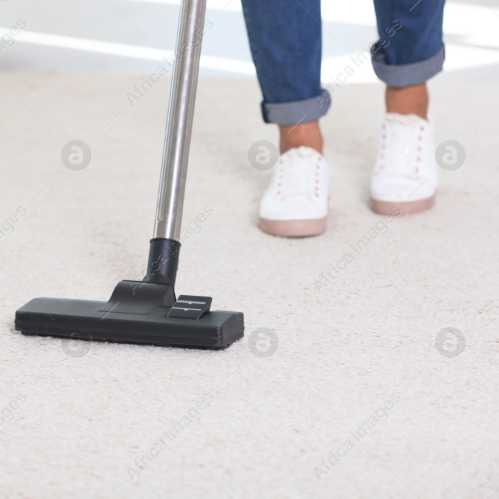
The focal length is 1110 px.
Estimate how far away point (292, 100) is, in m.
1.647
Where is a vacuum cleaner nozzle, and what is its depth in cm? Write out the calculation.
Position in the image: (138, 312)
Opposite edges: (15, 314), (239, 312)
Size in pixels = sqrt((239 - 15)^2 + (314 - 312)^2) = 224 px
Actual size ≈ 26.5 cm
Distance from the camera = focal length * actual size / size in pixels = 1110 * 26.5 / 224 = 131.3 cm
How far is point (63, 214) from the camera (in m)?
1.723
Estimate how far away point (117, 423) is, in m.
1.181
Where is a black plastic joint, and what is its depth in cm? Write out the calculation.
Position in the image: (162, 261)
Opposite edges: (159, 282), (166, 239)
Size in pixels = sqrt((166 - 159)^2 + (282 - 239)^2) = 44 px
Actual size ≈ 5.3 cm
Distance from the camera = focal length * actual size / size in pixels = 1110 * 5.3 / 44 = 133.7 cm
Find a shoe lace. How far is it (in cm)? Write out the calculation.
Position in the image: (401, 149)
Opposite edges: (398, 177), (404, 117)
Size in pixels = sqrt((404 - 398)^2 + (177 - 117)^2) = 60 px
Actual size ≈ 9.1 cm
Distance from the camera = focal length * actual size / size in pixels = 1110 * 9.1 / 60 = 168.3 cm
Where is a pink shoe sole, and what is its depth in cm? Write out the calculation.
Position in the image: (401, 206)
Opposite edges: (370, 208), (432, 203)
Size in pixels = sqrt((432 - 370)^2 + (208 - 203)^2) = 62 px
Actual size ≈ 9.4 cm
Distance from the camera = focal length * actual size / size in pixels = 1110 * 9.4 / 62 = 168.3 cm
